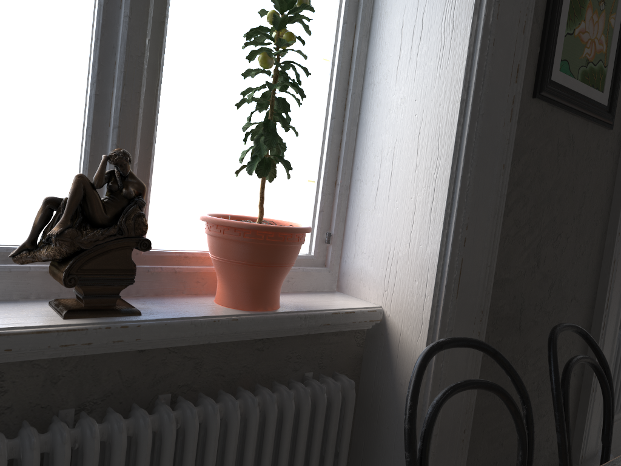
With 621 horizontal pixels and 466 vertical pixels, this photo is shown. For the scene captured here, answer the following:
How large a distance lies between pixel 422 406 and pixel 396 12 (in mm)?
1074

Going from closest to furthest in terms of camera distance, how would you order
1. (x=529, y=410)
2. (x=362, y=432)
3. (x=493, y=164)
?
(x=529, y=410), (x=493, y=164), (x=362, y=432)

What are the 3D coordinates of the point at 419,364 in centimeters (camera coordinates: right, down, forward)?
(17, 27, 110)

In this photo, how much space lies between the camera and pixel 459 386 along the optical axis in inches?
44.5

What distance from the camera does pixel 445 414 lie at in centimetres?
142

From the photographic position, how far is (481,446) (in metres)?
1.61

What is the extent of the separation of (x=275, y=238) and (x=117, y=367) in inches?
16.4

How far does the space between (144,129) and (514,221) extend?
1.03 meters

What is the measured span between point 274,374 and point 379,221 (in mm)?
506

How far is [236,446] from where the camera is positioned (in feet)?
3.84

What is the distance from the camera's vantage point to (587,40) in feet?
5.48

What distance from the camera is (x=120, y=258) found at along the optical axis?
3.45 ft

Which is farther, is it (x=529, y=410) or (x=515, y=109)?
(x=515, y=109)

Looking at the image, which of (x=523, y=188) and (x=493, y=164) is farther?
(x=523, y=188)

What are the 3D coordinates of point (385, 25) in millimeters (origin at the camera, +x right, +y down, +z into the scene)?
(148, -595, 1537)

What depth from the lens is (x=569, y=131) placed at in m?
1.69

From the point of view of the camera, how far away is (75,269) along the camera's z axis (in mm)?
999

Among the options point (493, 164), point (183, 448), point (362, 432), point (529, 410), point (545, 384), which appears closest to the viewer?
point (183, 448)

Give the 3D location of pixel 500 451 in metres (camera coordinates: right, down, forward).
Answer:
(0.52, 0.69, 1.69)

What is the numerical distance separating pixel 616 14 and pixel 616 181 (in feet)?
1.88

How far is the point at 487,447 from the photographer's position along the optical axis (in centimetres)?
164

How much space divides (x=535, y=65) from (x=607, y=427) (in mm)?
1069

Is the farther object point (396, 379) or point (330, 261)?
point (330, 261)
